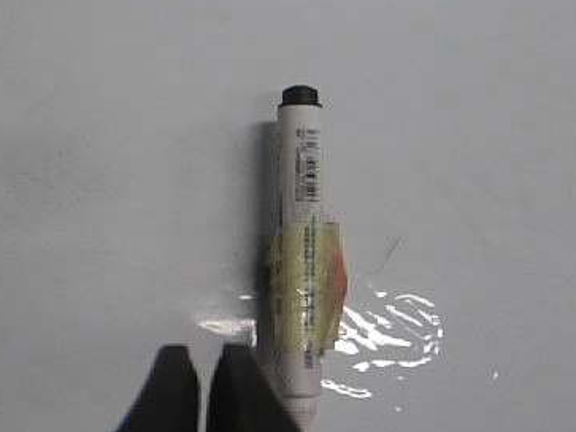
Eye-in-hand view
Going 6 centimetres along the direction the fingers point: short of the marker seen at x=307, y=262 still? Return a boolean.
true

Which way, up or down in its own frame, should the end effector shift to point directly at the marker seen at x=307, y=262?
down

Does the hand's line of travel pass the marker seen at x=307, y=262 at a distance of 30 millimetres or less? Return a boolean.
false

